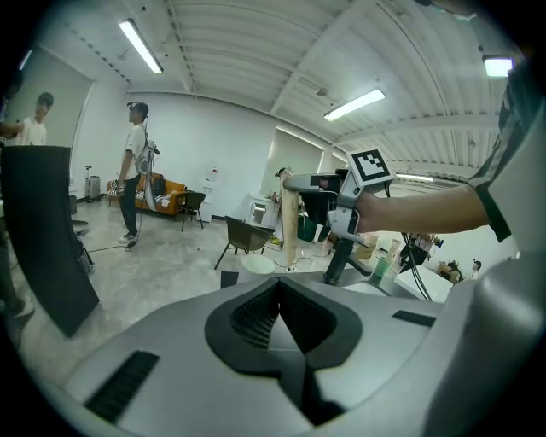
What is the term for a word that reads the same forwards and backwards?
A palindrome

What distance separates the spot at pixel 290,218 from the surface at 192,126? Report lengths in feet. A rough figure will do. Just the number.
11

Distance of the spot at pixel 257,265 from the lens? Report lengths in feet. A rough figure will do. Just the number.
1

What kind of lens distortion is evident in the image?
Wide-angle fisheye distortion with dark corners

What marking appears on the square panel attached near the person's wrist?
The panel bears a black-and-white pattern of blocks resembling a fiducial marker.

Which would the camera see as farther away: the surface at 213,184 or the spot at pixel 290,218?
surface at 213,184

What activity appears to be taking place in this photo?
Handling an object with a hand-held gripper

